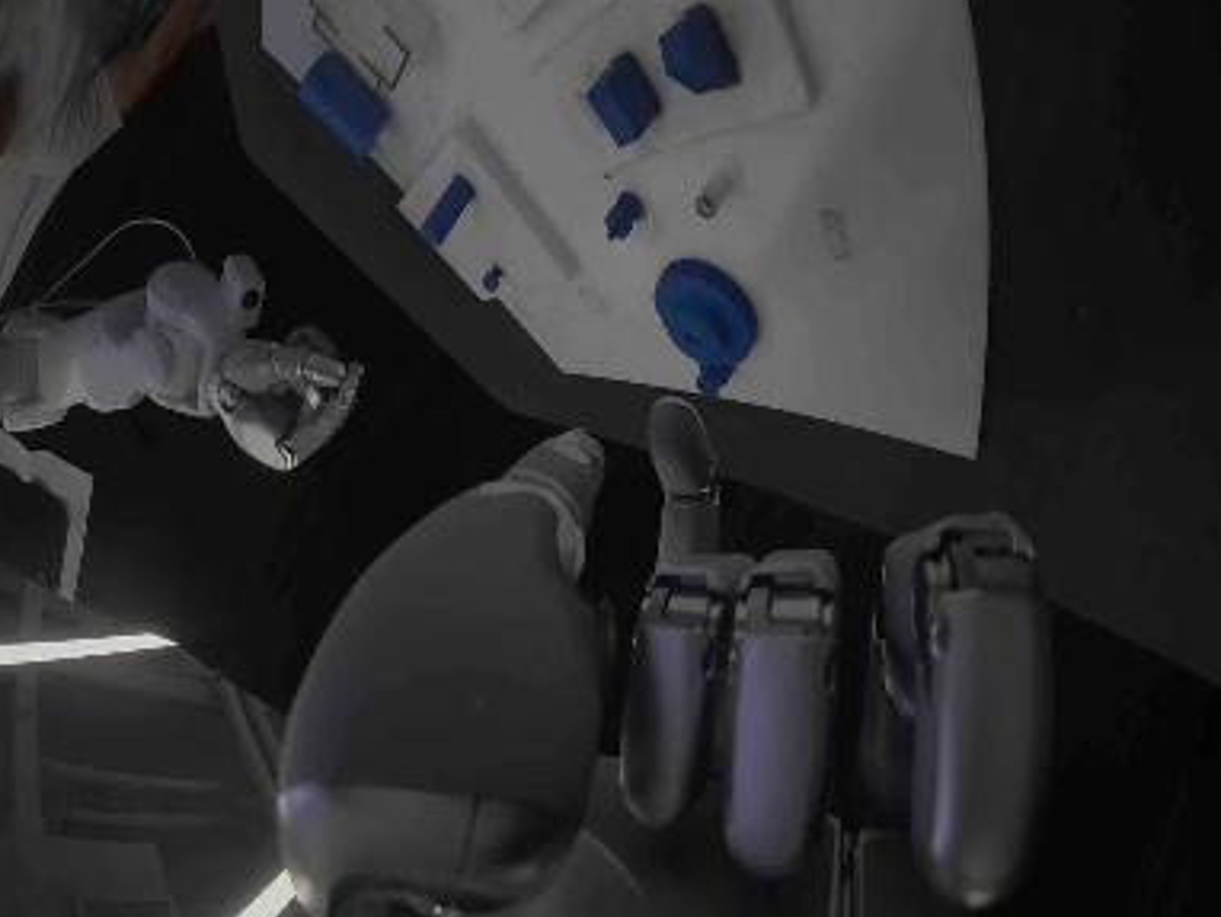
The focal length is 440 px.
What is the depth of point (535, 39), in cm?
13.9
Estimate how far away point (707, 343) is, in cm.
22.5
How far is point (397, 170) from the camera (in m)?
0.284
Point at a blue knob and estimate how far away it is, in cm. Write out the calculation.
Location: (704, 321)
Edge pixels: (674, 262), (737, 362)
Span in pixels = √((737 − 674)² + (362 − 262)²) = 118 px
Physical span ≈ 5.7 cm
Distance = focal length × physical span / span in pixels = 440 × 5.7 / 118 = 21.3 cm
